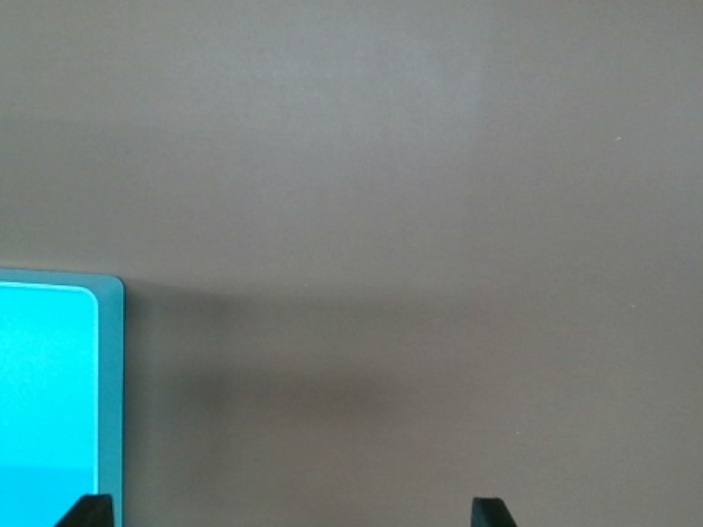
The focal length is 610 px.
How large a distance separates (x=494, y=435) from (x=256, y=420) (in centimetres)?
24.3

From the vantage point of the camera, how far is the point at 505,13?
0.554 metres

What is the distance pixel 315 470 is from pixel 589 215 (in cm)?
37.0

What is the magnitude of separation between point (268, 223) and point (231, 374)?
15.3 cm

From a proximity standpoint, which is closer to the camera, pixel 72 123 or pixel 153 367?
pixel 72 123

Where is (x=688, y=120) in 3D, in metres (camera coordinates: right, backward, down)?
(0.319, -0.582, -0.135)

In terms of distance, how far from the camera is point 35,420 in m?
0.573

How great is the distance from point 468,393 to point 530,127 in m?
0.265

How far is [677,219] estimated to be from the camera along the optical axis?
23.48 inches

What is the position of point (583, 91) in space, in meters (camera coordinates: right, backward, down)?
(0.215, -0.570, -0.160)

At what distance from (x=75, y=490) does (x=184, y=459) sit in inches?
4.47

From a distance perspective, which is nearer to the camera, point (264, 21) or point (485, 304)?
point (264, 21)

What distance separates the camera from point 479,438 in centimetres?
61.6

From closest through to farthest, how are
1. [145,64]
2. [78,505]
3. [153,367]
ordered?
[78,505]
[145,64]
[153,367]

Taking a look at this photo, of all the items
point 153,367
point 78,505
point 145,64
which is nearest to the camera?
point 78,505

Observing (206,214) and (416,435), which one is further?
(416,435)

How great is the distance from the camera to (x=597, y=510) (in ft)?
2.098

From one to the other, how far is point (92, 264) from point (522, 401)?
0.443 m

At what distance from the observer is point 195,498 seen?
0.603 m

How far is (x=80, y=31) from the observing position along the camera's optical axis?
20.78 inches

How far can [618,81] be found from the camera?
0.572 meters

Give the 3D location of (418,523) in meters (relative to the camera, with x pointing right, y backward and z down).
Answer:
(0.070, -0.626, 0.273)

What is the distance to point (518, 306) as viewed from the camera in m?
0.598
